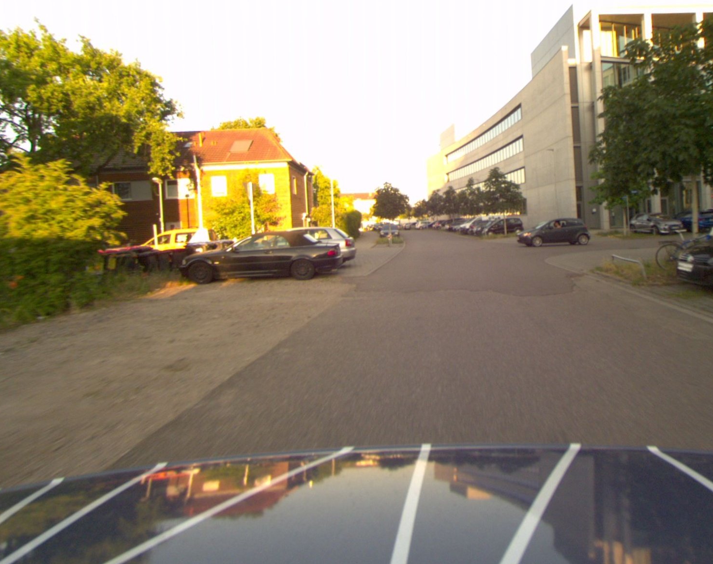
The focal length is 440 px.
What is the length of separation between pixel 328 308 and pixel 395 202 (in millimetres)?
26044

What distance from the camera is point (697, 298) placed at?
7385 mm

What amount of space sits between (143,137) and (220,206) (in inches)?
213

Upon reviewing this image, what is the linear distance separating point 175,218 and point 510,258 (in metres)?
22.9

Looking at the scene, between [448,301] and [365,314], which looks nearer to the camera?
[365,314]

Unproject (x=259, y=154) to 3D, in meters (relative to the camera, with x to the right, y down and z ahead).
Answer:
(-6.40, -8.81, 30.86)

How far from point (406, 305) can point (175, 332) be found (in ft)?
13.4

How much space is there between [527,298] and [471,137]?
206ft

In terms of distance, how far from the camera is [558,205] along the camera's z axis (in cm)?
3580

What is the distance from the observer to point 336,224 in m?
30.8

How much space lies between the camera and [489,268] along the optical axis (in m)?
14.4

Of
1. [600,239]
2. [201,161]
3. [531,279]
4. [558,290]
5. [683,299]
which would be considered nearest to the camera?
[683,299]

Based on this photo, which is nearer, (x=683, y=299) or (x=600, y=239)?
(x=683, y=299)

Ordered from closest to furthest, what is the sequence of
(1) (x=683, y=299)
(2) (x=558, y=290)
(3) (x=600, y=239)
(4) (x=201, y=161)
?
(1) (x=683, y=299) → (2) (x=558, y=290) → (3) (x=600, y=239) → (4) (x=201, y=161)

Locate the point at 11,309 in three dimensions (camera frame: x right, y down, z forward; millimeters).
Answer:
(-6572, 433, 9984)

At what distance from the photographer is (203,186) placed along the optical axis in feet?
101

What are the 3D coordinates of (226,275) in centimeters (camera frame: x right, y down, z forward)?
(-334, -24, 1261)

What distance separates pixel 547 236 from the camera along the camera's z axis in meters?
21.9

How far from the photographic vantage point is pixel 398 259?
1926 centimetres

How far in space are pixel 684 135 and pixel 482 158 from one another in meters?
55.2

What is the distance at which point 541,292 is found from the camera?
9.33m

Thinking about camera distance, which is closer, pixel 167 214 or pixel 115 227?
pixel 115 227

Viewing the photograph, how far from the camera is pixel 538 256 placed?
18293 millimetres
